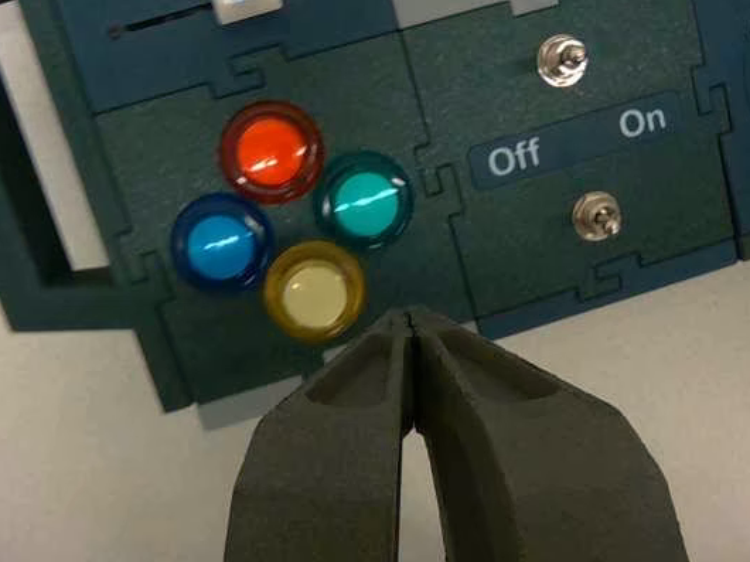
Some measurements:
If the blue button seen at (221, 245) were pushed toward the right edge of the photo, would it get horizontally farther from the green button seen at (367, 194)?
=> No.
Is it untrue that the green button seen at (367, 194) is not right of the blue button seen at (221, 245)?
=> Yes.
